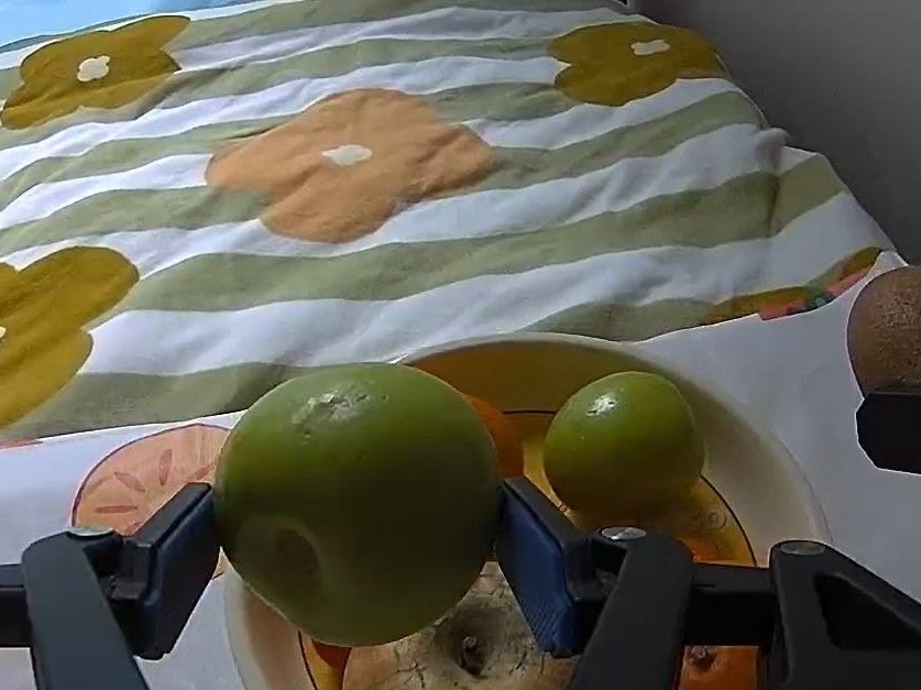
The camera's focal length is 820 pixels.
From the lens, the green apple @ (358, 485) is about 0.12 meters away.
The real width of the green apple @ (358, 485) is roughly 0.05 meters.
